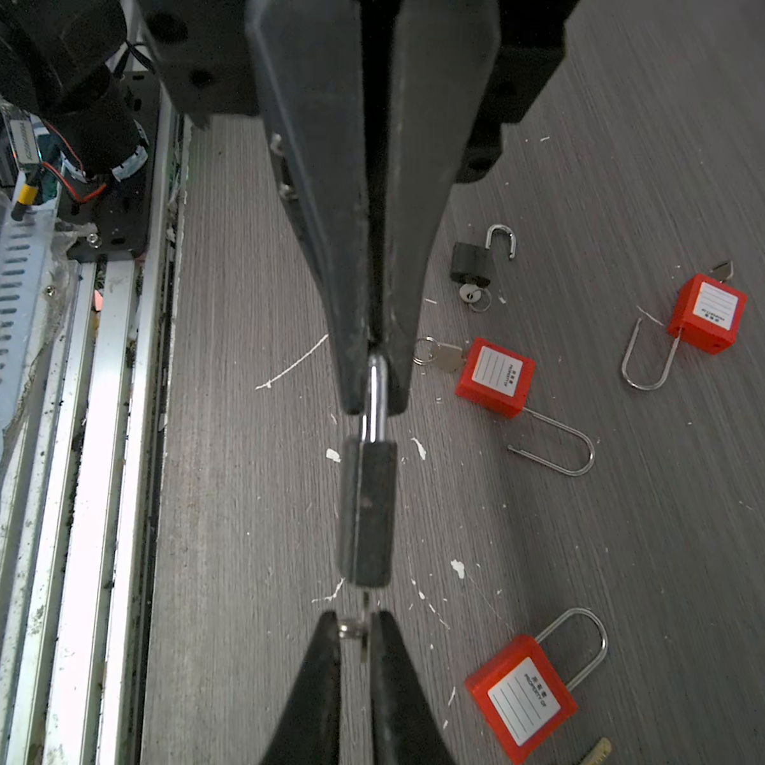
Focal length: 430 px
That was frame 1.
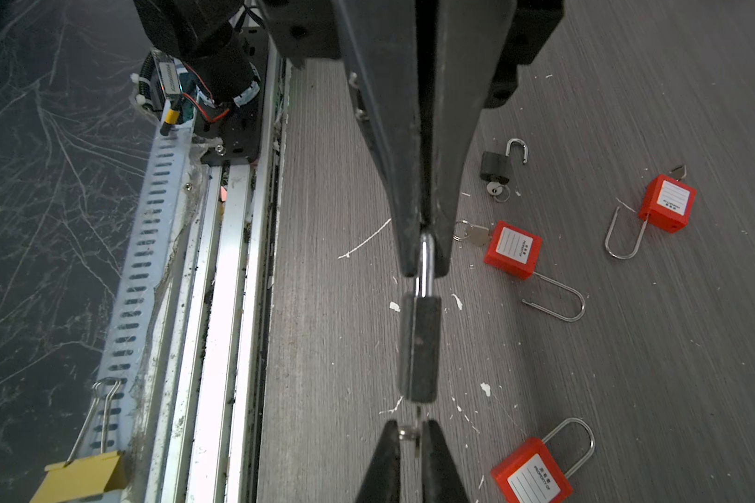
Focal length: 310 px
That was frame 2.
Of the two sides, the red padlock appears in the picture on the right.
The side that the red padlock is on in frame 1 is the right.
